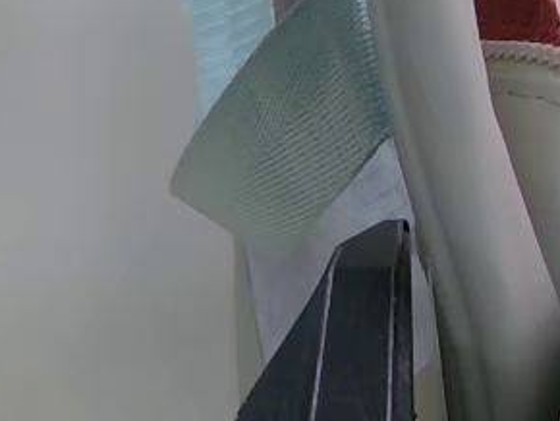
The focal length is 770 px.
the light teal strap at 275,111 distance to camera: 13.0 cm
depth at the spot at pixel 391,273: 7.5 cm
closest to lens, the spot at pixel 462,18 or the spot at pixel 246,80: The spot at pixel 462,18
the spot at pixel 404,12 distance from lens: 7.6 cm
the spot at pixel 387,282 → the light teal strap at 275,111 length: 6.2 cm
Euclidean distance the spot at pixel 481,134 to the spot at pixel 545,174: 1.2 cm
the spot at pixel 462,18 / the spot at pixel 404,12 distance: 0.6 cm
